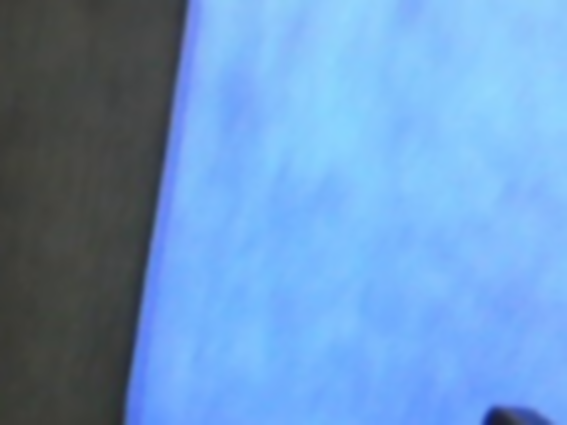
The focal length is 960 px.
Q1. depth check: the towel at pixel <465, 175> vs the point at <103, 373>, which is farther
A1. the towel at pixel <465, 175>

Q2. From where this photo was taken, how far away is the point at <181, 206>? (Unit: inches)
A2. 13.0 inches

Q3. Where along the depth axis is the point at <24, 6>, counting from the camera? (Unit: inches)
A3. 12.5 inches

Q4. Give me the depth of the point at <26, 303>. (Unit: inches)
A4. 11.5 inches

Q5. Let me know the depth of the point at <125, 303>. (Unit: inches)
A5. 12.2 inches

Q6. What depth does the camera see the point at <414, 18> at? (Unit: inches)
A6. 16.0 inches

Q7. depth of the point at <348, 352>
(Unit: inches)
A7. 13.9 inches

